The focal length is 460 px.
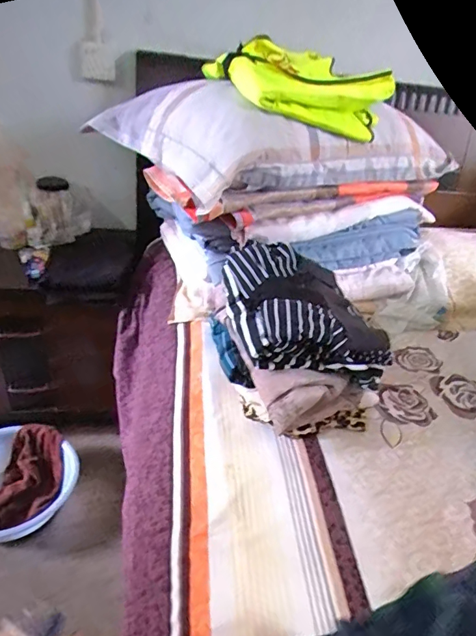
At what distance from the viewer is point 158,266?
45.79 inches

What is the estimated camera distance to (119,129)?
97.0 centimetres

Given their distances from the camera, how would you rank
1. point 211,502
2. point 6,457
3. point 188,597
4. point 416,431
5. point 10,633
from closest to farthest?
point 10,633 < point 188,597 < point 211,502 < point 416,431 < point 6,457

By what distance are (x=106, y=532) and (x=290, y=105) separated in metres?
1.132

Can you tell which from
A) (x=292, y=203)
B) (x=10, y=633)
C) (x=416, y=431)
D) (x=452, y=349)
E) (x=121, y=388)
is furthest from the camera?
(x=121, y=388)

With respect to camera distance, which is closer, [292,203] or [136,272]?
[292,203]

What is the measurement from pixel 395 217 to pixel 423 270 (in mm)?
187

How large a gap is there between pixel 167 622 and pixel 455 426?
1.773ft

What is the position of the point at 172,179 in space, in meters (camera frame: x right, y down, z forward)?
(-0.137, -0.290, 0.957)

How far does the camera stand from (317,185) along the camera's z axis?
882 millimetres

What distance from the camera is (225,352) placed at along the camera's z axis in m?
0.718

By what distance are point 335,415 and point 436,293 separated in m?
0.560

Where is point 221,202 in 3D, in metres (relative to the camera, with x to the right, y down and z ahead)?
(-0.029, -0.200, 0.795)

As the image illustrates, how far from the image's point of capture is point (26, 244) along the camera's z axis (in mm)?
1292

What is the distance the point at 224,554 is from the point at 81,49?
1.124 meters

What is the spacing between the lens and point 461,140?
1.447 meters

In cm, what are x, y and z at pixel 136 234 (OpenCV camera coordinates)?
(-30.4, -25.0, 136.2)

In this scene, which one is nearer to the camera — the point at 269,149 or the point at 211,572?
the point at 211,572

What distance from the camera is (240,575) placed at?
521 millimetres

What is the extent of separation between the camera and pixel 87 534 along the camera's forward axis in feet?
3.987

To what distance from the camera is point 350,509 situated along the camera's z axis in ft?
1.916

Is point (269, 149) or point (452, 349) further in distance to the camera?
point (452, 349)

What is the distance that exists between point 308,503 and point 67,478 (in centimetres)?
86.8
